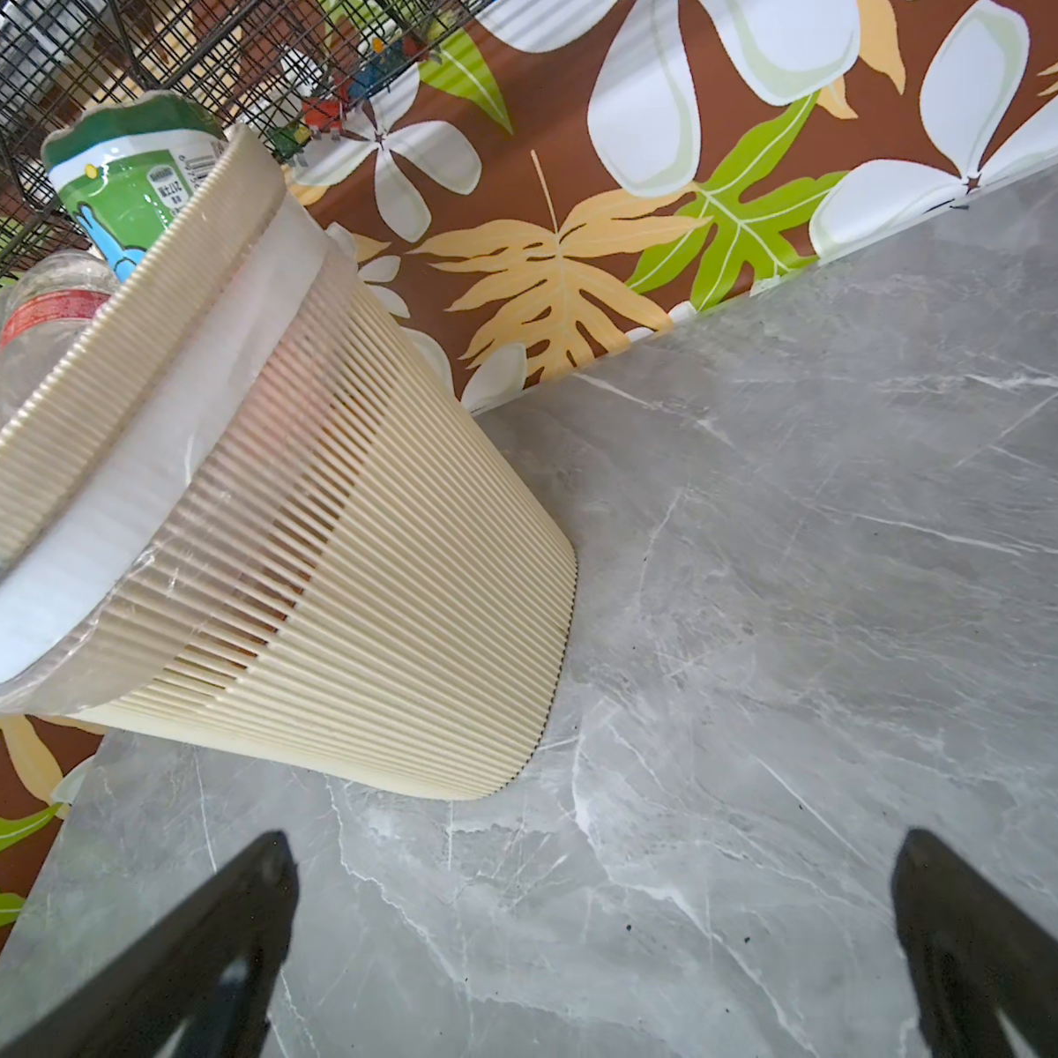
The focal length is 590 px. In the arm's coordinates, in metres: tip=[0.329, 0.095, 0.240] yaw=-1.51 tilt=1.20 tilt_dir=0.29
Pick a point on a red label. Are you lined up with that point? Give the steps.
Red label: at (69, 302)
Spot straight below the gripper: (866, 975)
Error right in the picture ≈ -0.185 m
Error up in the picture ≈ 0.186 m
Picture right, in the arm's axes = (cos(yaw), sin(yaw)) = (cos(-1.51), sin(-1.51)) = (0.061, -0.998)
Picture up, in the arm's axes = (-sin(yaw), cos(yaw)) = (0.998, 0.061)
Move = error right × picture right + error up × picture up = -0.185 × (0.061, -0.998) + 0.186 × (0.998, 0.061) = (0.174, 0.196) m
New position = tip + move = (0.329, 0.095) + (0.174, 0.196) = (0.503, 0.291) m
Length of the move = √(0.174² + 0.196²) = 0.262 m
Lined up (within 0.02 m)? 0.262 ≥ 0.02, so no
